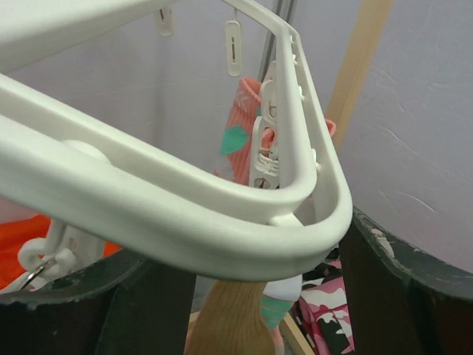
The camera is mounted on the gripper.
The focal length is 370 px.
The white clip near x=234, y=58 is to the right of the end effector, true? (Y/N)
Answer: N.
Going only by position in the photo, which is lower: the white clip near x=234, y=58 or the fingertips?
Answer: In the photo, the fingertips appear lower than the white clip near x=234, y=58.
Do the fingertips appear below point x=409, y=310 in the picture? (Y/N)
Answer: N.
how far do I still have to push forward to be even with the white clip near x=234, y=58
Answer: Around 22.8 cm to go.
